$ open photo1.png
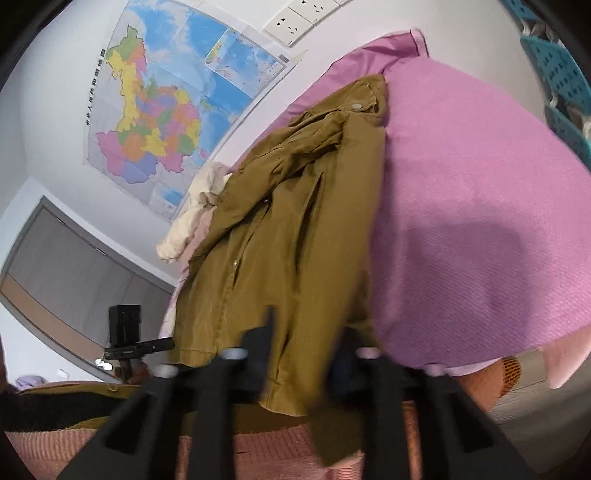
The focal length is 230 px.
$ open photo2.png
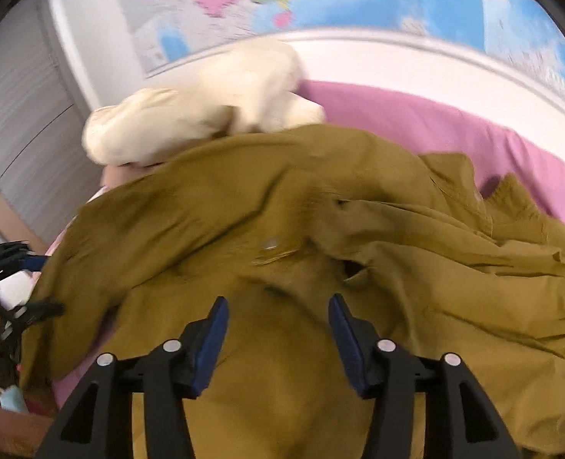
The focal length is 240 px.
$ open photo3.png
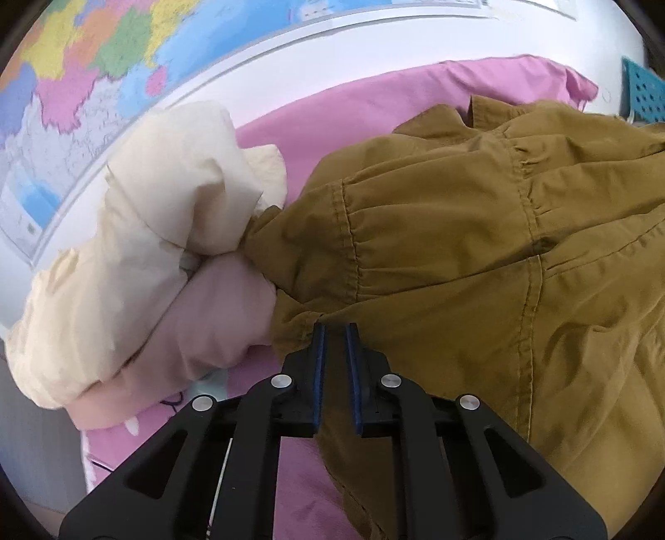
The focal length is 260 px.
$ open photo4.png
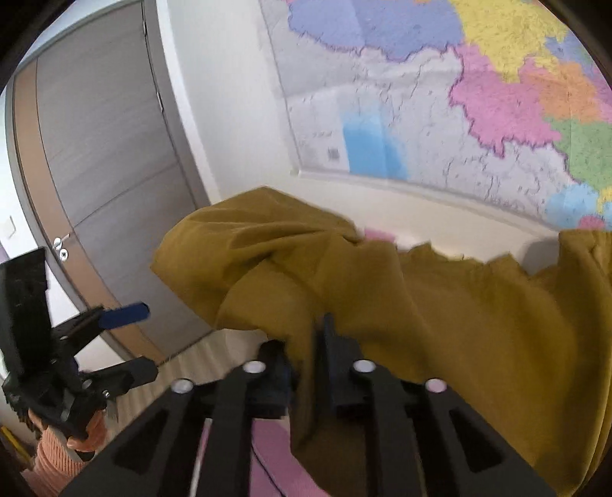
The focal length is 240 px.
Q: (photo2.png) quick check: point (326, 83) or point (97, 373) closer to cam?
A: point (97, 373)
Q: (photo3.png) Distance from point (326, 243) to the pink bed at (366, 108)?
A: roughly 19.5cm
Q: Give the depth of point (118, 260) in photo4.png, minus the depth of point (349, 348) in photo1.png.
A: 88.9cm
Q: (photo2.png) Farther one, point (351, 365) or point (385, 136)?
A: point (385, 136)
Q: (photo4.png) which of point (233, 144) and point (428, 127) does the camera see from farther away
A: point (233, 144)
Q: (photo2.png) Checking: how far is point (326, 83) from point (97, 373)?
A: roughly 38.8cm
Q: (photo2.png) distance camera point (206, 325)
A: roughly 8.3cm
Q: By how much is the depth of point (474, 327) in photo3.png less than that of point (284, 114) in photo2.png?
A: 11.9cm
